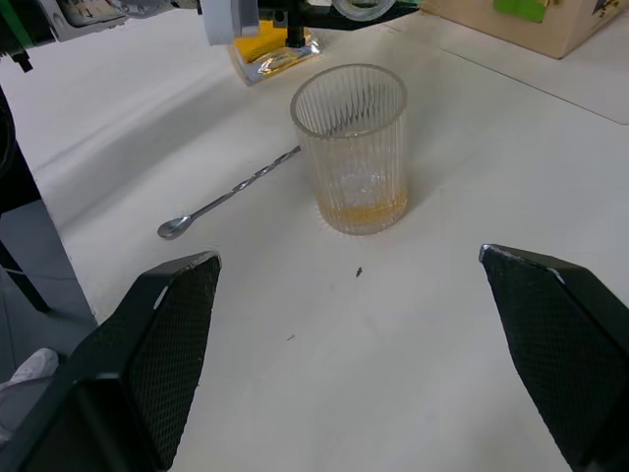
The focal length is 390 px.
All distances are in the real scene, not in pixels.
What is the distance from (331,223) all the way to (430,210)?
0.237 ft

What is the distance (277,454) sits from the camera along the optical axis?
0.210 m

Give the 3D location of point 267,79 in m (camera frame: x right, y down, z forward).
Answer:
(-0.049, -0.164, 0.410)

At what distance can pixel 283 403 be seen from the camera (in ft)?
0.735

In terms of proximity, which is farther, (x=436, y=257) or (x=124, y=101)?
(x=124, y=101)

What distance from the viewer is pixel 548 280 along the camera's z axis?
0.246ft

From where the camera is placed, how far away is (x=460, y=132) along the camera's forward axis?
31.4 centimetres

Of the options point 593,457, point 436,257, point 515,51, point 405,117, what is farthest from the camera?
point 515,51

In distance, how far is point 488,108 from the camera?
32.2 centimetres

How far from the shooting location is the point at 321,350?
0.238 metres

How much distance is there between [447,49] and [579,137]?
157 mm

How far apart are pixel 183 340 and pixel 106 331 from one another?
17 millimetres

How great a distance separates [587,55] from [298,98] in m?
0.275

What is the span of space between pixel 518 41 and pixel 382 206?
0.230 m

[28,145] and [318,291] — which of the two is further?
[28,145]

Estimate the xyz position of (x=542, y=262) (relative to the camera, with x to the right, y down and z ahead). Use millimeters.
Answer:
(48, 6, 81)

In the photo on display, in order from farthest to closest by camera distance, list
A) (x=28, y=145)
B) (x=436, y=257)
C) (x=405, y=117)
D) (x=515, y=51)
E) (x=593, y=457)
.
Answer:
1. (x=28, y=145)
2. (x=515, y=51)
3. (x=436, y=257)
4. (x=405, y=117)
5. (x=593, y=457)

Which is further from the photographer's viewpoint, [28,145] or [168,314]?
[28,145]

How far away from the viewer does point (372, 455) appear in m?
0.201

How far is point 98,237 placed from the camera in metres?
0.323

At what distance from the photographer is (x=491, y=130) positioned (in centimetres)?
30.9

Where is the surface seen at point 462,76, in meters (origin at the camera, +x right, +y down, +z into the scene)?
(0.136, -0.144, 0.352)

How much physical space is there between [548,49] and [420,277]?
0.248m
